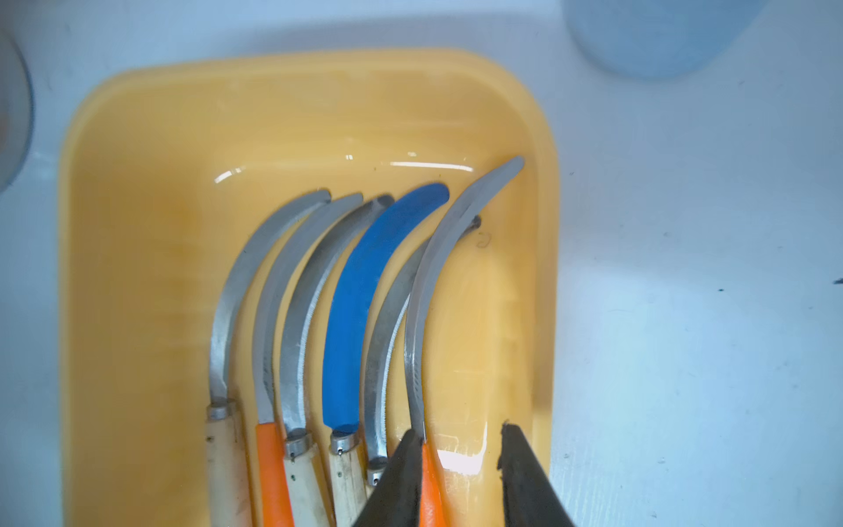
With the blue blade as the goal, is the required motion of the orange-handled sickle at [270, 447] to the left or to the right in the image?
Right.
Say whether the pale wooden sickle handle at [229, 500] appears up or down from the grey-bladed sickle at [303, 205] in the image.
Down.
Which sideways direction should the gripper take to stay clear of the grey-bladed sickle at [303, 205]?
Right.
From the camera's view, to reach the blue blade, which way must the pale wooden sickle handle travel horizontally?
Right.
Up or down in the image: which way must the blue blade move to reach the orange-handled sickle at [270, 447]?
Down.
